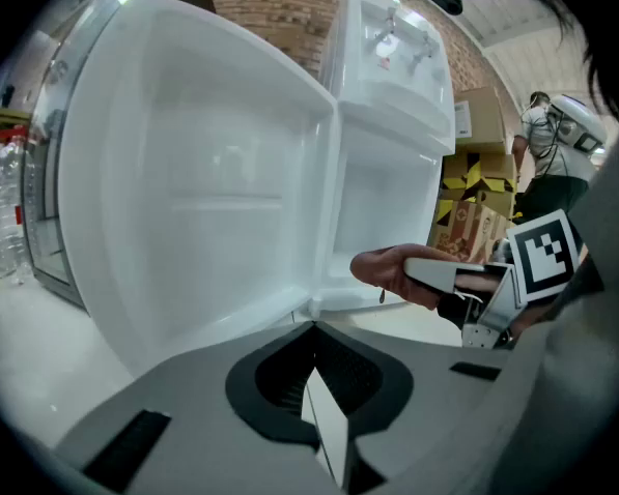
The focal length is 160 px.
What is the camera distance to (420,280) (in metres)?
0.165

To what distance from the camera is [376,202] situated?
450 millimetres

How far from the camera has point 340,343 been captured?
0.075m

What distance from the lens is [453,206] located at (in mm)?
356

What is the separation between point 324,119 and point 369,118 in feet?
0.302

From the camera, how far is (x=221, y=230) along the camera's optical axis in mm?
159

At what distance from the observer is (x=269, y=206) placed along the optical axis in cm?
20.1

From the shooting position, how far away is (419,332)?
0.911 ft

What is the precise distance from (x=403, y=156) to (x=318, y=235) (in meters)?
0.283

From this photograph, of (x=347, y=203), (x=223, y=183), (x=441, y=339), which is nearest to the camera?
(x=223, y=183)

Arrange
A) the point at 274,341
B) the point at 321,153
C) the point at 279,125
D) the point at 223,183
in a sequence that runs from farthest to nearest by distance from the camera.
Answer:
the point at 321,153, the point at 279,125, the point at 223,183, the point at 274,341

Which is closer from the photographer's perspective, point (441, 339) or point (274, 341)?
point (274, 341)

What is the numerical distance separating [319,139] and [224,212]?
17.3cm

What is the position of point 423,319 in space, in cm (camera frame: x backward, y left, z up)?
(-31.3, -28.0, -18.1)

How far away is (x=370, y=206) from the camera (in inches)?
17.94

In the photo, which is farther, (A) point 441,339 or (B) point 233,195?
(A) point 441,339

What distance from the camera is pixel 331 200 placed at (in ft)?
0.789

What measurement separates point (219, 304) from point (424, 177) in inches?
18.78

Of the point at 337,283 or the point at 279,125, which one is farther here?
the point at 337,283

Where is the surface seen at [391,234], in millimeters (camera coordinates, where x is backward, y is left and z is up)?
(-440, -249, 39)

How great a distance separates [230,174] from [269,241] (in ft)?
0.337

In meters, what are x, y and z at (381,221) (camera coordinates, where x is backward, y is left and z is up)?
(-0.465, -0.227, 0.084)

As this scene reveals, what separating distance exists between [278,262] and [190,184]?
161 millimetres
